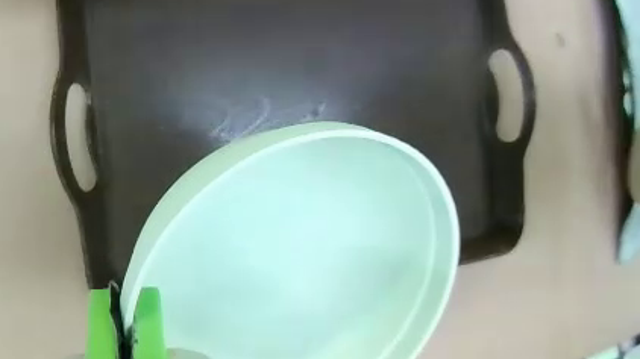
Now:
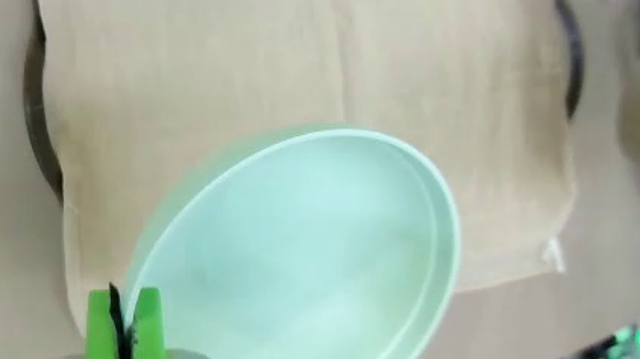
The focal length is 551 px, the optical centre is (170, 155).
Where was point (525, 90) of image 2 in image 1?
[483, 126]
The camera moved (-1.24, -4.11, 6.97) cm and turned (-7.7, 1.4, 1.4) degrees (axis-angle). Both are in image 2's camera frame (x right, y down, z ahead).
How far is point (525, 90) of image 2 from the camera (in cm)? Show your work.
Match in image 1: (483, 126)
Lens distortion: too large to triangulate
Estimated depth ≈ 38.1 cm
